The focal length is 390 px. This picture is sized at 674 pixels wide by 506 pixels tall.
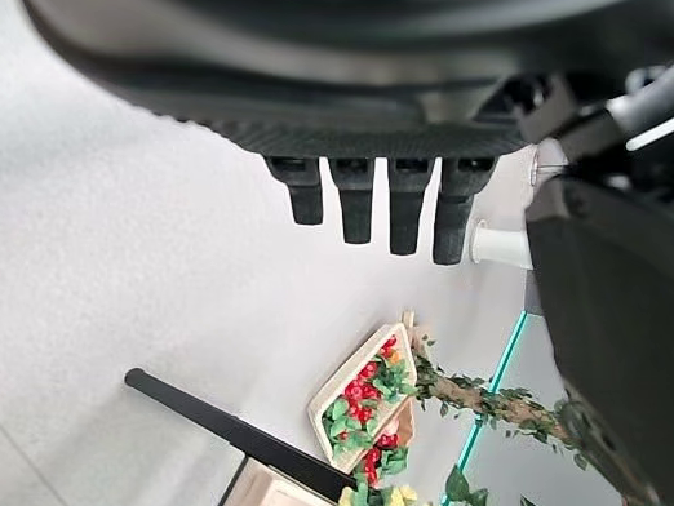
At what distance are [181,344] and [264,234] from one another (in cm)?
30.4

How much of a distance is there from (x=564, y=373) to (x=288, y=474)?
554 millimetres

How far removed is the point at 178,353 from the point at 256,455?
318 mm

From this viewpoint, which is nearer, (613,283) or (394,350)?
(613,283)

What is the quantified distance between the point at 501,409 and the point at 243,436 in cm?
102.6

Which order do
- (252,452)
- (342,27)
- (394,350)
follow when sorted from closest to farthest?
1. (342,27)
2. (252,452)
3. (394,350)

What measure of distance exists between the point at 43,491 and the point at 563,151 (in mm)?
851

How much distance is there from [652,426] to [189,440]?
3.069 ft

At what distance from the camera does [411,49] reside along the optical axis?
0.049 meters

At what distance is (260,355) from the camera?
3.232 feet

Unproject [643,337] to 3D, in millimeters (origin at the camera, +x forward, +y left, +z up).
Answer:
(55, -47, -13)

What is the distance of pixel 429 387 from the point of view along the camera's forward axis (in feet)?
4.744

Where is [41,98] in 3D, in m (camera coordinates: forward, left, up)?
(0.606, 0.409, 0.213)

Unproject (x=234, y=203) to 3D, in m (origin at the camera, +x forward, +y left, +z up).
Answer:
(0.881, 0.218, 0.105)

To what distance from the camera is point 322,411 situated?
112.4 cm

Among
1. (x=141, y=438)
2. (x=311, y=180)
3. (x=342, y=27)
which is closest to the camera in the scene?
(x=342, y=27)

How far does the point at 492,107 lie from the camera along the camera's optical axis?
6.0 cm

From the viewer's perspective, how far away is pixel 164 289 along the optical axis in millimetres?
771

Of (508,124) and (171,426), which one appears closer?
(508,124)

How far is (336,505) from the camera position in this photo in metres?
0.465

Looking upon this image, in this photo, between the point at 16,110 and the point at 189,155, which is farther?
the point at 189,155

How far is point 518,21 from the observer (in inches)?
1.75

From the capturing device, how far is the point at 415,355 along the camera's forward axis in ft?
5.101
